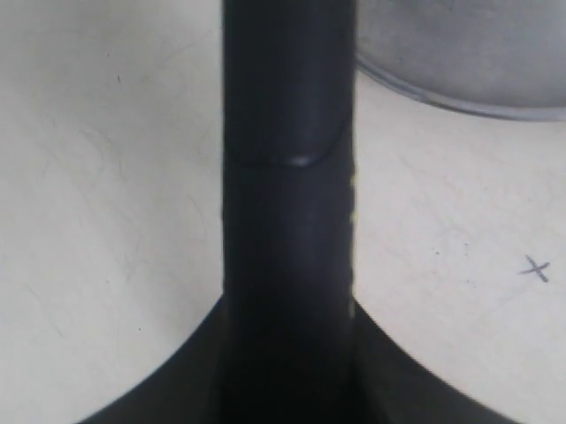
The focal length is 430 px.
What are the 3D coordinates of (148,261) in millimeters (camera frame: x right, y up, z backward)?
(-62, -31, -205)

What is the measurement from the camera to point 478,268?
0.156 m

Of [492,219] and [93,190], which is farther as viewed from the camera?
[93,190]

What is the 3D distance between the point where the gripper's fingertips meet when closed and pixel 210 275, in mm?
79

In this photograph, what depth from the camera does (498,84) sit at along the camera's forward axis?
0.511 feet

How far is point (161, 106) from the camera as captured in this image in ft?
0.715

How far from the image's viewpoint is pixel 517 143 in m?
0.159

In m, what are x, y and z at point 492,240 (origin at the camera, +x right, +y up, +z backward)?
(0.075, -0.016, -0.156)

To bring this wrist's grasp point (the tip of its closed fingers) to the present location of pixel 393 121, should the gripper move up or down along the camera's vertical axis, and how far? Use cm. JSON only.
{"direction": "up", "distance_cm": 6.3}

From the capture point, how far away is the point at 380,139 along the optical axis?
176 mm

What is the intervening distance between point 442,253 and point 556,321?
1.61 inches

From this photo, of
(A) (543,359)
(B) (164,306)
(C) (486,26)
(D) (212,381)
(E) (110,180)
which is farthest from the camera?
(E) (110,180)

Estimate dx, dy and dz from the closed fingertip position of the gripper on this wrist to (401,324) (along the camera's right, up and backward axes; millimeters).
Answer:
(43, -14, -42)

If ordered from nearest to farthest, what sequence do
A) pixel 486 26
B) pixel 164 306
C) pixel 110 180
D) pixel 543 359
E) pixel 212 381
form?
pixel 212 381
pixel 543 359
pixel 486 26
pixel 164 306
pixel 110 180

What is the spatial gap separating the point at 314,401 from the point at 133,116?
0.624 feet

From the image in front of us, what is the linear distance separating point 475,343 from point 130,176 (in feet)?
0.550

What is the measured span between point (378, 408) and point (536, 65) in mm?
142

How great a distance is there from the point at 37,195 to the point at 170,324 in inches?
4.23

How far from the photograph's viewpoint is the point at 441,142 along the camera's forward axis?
0.168m

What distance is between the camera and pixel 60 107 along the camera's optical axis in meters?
0.241

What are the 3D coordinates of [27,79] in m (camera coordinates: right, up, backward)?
(-0.146, 0.067, -0.254)

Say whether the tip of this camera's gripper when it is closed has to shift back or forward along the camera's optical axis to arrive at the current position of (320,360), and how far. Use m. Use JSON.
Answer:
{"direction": "back", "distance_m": 0.042}

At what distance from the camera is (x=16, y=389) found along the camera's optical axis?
218 millimetres

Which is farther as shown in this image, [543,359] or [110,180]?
[110,180]

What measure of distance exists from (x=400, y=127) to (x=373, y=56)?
3.0cm

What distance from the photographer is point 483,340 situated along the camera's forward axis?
0.152 meters

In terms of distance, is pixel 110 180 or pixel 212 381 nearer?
pixel 212 381
